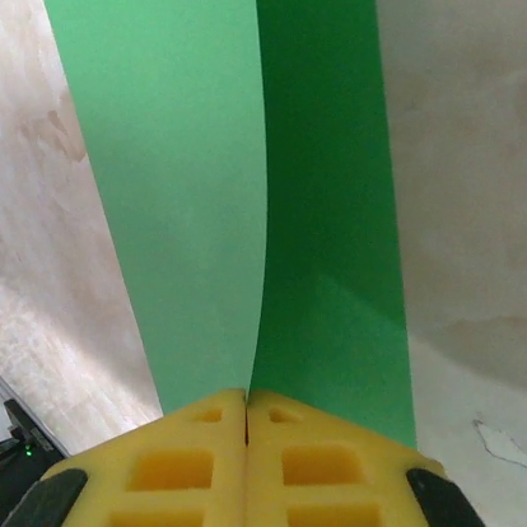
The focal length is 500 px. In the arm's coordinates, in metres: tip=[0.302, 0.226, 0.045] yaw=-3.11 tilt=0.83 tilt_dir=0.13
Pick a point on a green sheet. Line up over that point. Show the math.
Green sheet: pixel (159, 4)
Spot straight below the gripper: (341, 341)
Error right in the picture ~ -0.060 m
Error up in the picture ~ 0.064 m
Picture right, in the arm's axes = (cos(yaw), sin(yaw)) = (cos(-3.11), sin(-3.11)) = (-1.000, -0.032)
Picture up, in the arm's axes = (-sin(yaw), cos(yaw)) = (0.032, -1.000)
Move = error right * picture right + error up * picture up = -0.060 * (-1.000, -0.032) + 0.064 * (0.032, -1.000) = (0.062, -0.062) m
Goal = tip + move = (0.302, 0.226) + (0.062, -0.062) = (0.364, 0.164) m
Length of the move = sqrt(0.062**2 + (-0.062)**2) = 0.088 m
Lined up before the move (within 0.02 m)? 0.088 >= 0.02, so no
